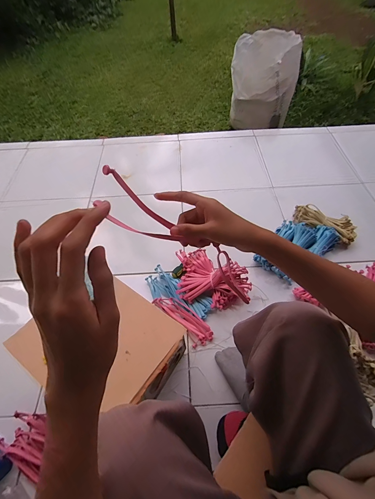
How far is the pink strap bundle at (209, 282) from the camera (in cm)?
81.0
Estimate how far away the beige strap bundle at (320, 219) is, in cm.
94.3
